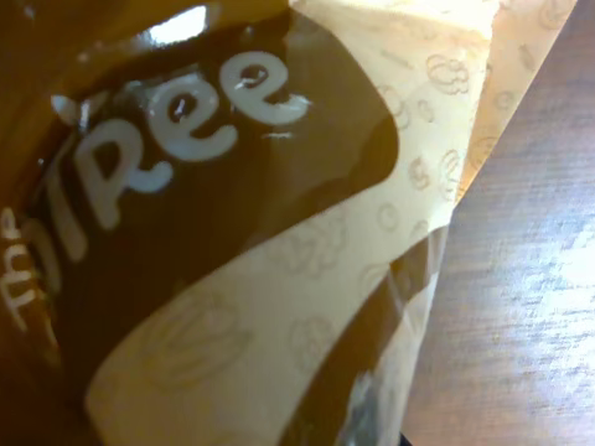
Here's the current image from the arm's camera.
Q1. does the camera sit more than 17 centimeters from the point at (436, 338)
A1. no

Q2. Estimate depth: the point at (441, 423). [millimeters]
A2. 116 millimeters

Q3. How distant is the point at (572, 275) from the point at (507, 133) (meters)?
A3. 0.041 meters

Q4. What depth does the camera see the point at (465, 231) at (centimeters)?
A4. 9.3 centimeters

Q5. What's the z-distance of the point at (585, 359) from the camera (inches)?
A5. 4.2 inches

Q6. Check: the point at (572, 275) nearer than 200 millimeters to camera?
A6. yes

